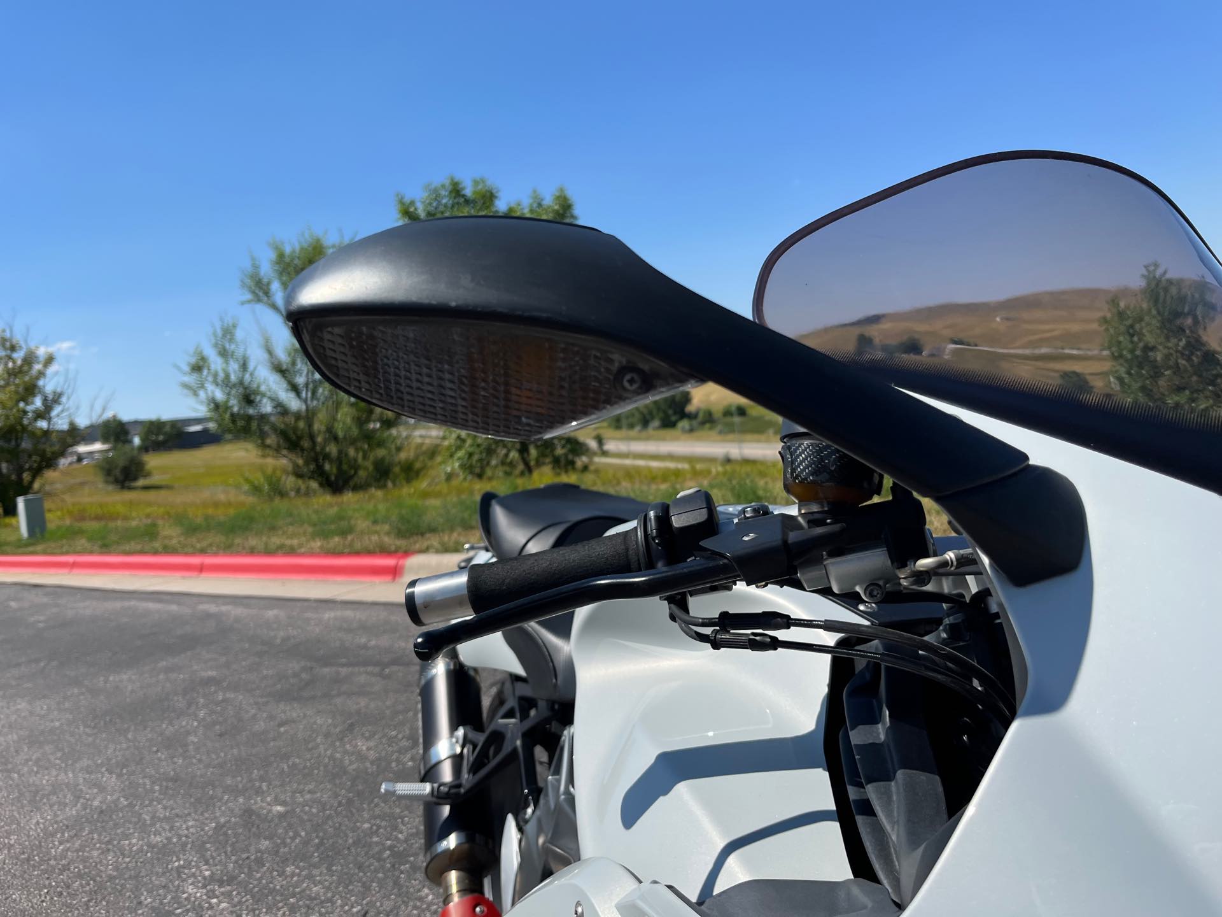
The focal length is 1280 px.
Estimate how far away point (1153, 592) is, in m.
0.497
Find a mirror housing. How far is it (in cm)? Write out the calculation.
Pixel: (616, 351)
Edges: (305, 272), (1062, 498)
Size in the image = √((1062 - 305)² + (498 - 272)²) = 790 px
True size ≈ 29.9 cm
Depth = focal length × true size / size in the image = 1280 × 29.9 / 790 = 48.4 cm
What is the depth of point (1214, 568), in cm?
49.4
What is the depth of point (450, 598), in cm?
63.4
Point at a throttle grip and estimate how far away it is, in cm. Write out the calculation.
Pixel: (517, 579)
Edges: (407, 605), (639, 547)
Size in the image = √((639 - 407)² + (605 - 547)²) = 239 px
True size ≈ 11.8 cm
Depth = focal length × true size / size in the image = 1280 × 11.8 / 239 = 63.2 cm
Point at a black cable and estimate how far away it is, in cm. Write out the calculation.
Pixel: (849, 630)
Edges: (669, 603), (1013, 698)
Size in the image = √((1013 - 669)² + (698 - 603)²) = 357 px
True size ≈ 16.8 cm
Depth = focal length × true size / size in the image = 1280 × 16.8 / 357 = 60.2 cm
